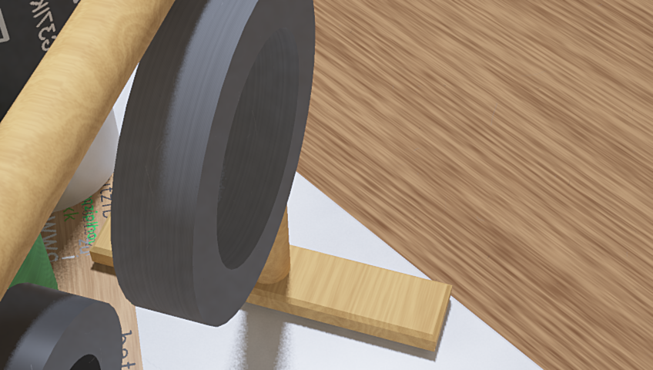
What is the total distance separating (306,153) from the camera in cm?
144.0

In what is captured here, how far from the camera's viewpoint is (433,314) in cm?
48.9

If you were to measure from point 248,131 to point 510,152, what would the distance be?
1079 millimetres

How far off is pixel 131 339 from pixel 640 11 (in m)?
1.259

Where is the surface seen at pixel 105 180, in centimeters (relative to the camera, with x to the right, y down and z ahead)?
(-10.6, -0.2, 55.0)

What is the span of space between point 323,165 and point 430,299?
0.938 meters

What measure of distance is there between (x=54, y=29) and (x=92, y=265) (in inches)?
4.50

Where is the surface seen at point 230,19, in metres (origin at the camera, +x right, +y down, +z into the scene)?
(-0.026, -0.044, 0.307)

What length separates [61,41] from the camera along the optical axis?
266mm

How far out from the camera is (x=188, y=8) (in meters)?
0.310

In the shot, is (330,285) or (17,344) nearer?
(17,344)

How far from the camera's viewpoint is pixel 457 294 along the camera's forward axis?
1306 mm

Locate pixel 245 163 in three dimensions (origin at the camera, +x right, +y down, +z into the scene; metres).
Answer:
(-0.028, -0.008, 0.391)

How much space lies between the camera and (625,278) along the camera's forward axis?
131.8 centimetres

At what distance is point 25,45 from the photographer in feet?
1.506

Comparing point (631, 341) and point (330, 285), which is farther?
point (631, 341)

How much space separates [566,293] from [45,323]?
3.653 feet

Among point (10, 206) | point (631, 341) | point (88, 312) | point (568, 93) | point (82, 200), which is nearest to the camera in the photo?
point (10, 206)

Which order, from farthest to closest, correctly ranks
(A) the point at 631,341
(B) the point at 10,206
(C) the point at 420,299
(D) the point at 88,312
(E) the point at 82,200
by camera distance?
(A) the point at 631,341 > (E) the point at 82,200 > (C) the point at 420,299 > (D) the point at 88,312 > (B) the point at 10,206

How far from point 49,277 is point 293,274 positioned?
4.14 inches

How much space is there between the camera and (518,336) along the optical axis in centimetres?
127.1

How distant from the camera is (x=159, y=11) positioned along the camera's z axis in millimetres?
283

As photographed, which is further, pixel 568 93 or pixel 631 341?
pixel 568 93
